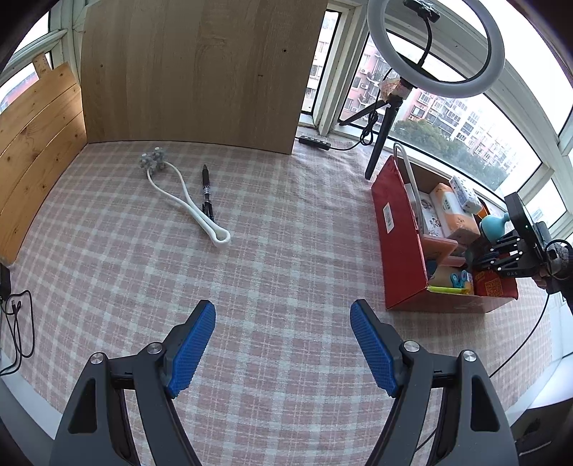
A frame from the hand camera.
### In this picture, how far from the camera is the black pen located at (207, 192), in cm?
32.4cm.

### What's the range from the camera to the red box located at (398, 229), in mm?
289mm.

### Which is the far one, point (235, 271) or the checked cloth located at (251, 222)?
The checked cloth located at (251, 222).

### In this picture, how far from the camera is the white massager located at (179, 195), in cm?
32.4cm.

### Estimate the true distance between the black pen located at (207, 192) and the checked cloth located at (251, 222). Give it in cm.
8.7cm.

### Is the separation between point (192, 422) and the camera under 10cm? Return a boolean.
False

